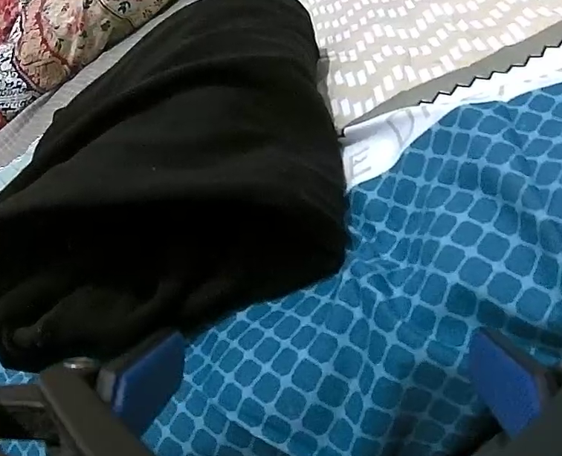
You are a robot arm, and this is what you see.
farther from camera: the spot at (353,120) than the spot at (274,317)? (yes/no)
Answer: yes
I want to know how far the spot at (107,11) is from the camera.
Answer: 761 millimetres
By what amount is the spot at (29,97) deeper than the spot at (240,399)?
Answer: 618 millimetres
distance the spot at (107,11) and the spot at (29,97)
Answer: 193 millimetres
How far away does the spot at (507,15) sit from the point where this was shot?
Answer: 267 millimetres
Please report the distance between the lens and the spot at (388,131).
Answer: 242 millimetres
How far are the spot at (507,15) and the spot at (274,317) from each other?
Answer: 200 millimetres
